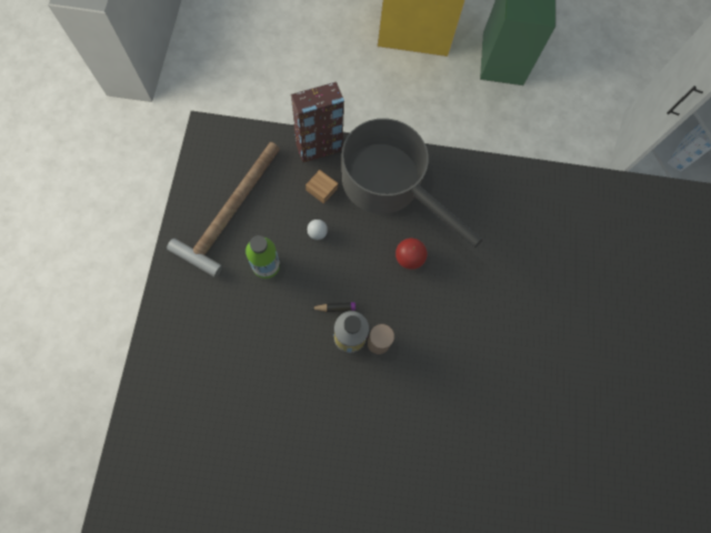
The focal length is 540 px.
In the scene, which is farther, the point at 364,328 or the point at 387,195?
the point at 387,195

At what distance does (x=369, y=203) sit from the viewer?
1.082 metres

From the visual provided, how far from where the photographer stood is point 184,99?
7.288 ft

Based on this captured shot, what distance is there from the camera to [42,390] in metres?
1.851

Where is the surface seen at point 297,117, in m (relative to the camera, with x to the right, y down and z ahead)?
(-0.108, -0.277, 1.003)

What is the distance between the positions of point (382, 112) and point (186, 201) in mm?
1324

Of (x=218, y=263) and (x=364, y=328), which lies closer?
(x=364, y=328)

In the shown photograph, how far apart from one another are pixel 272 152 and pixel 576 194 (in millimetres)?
651

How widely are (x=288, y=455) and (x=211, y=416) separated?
0.156 metres

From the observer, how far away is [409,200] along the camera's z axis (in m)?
1.106

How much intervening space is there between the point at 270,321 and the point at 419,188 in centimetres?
38.4

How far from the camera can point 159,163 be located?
6.982 ft

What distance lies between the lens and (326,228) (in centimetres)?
107.5

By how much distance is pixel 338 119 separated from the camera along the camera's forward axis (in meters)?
1.039

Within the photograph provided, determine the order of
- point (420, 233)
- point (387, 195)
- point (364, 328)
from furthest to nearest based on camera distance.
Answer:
point (420, 233), point (387, 195), point (364, 328)

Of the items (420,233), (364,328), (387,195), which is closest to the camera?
(364,328)

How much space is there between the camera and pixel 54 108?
85.89 inches

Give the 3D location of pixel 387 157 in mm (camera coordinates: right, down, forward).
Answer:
(68, -234, 1158)

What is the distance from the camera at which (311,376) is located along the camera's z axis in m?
1.015

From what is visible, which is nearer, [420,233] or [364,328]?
[364,328]

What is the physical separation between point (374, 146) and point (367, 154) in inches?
1.09

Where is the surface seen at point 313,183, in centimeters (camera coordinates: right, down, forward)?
(-8.5, -16.9, 110.9)

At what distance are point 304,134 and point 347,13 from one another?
62.80 inches
